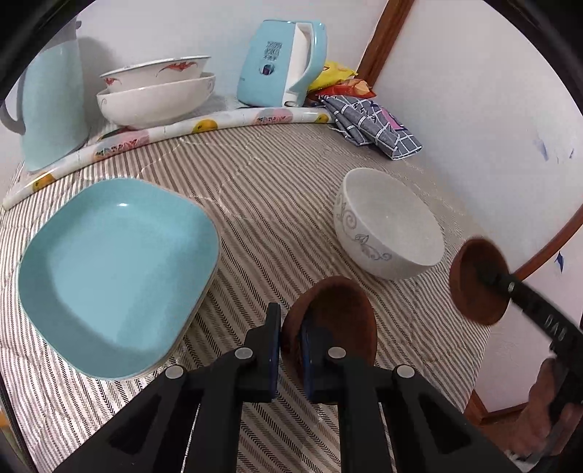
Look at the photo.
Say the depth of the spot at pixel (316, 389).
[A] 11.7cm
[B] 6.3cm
B

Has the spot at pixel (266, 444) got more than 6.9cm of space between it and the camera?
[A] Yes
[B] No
A

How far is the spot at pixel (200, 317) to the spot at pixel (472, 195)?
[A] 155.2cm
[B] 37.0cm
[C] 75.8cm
C

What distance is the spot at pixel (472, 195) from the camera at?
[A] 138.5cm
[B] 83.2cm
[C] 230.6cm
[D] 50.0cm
D

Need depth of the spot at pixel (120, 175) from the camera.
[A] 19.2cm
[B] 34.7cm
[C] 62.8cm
A

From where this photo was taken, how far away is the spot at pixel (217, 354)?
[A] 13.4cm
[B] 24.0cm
A

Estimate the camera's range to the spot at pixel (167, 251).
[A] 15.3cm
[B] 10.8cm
A

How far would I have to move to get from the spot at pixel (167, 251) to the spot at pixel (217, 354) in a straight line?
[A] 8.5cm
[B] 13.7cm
A

